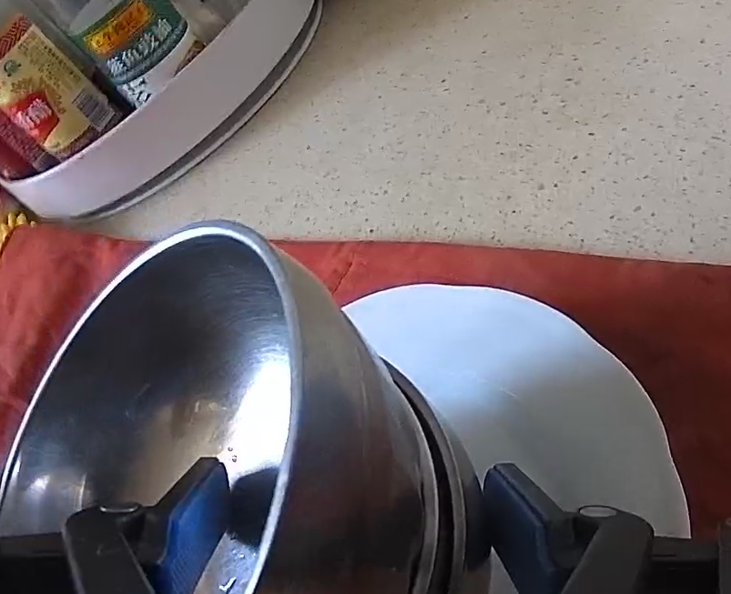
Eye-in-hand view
Query: Which one is farther, camera-wise: the white bottle rack located at [183, 141] or point [583, 323]?
Result: white bottle rack located at [183, 141]
Query: 0.7 metres — is point [344, 95] closer than that to the camera? (Y/N)
Result: Y
Query: Where along the depth axis is point [201, 60], counting from the camera? Give it in metres. Leave out the unit.
Result: 0.38
